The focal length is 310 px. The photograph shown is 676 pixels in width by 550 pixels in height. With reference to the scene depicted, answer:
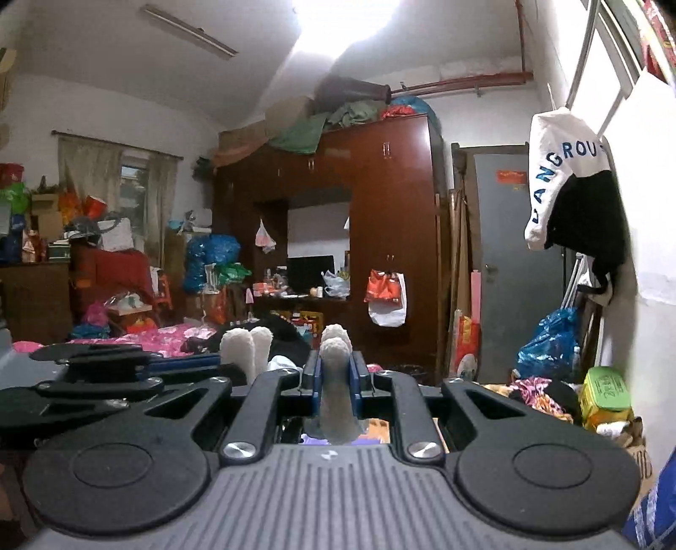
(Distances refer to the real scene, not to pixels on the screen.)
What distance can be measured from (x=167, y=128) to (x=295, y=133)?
6.363 ft

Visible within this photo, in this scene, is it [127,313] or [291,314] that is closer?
[127,313]

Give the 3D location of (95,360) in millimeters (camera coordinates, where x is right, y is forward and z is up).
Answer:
(-149, 151, -48)

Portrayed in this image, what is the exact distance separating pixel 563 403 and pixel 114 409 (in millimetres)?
1280

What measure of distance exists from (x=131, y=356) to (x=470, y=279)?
9.103ft

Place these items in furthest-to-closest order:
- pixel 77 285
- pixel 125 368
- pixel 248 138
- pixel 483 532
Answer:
pixel 248 138 → pixel 77 285 → pixel 125 368 → pixel 483 532

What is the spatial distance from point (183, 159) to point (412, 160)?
3.024 m

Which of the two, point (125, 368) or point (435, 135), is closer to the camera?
point (125, 368)

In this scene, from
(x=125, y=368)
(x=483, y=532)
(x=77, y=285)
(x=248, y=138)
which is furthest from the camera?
(x=248, y=138)

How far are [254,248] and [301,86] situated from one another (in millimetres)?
1964

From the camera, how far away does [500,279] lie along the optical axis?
2396 millimetres

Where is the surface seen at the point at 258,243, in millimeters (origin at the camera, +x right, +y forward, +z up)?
(-832, 3380, 426)

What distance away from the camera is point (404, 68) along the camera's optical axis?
9.067 ft

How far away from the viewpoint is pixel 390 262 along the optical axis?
259.2cm

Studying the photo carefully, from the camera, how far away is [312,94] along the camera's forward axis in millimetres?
3097

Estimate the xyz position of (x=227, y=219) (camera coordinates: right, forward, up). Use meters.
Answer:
(-1.283, 3.580, 0.753)

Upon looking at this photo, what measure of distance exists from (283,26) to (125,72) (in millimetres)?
1950

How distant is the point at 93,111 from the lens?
8.218 feet

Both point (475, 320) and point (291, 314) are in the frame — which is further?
point (291, 314)

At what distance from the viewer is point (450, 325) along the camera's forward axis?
252.5cm

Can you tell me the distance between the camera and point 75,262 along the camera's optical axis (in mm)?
2247

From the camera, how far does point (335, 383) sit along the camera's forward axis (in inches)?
5.14

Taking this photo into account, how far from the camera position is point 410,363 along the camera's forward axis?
2514 millimetres
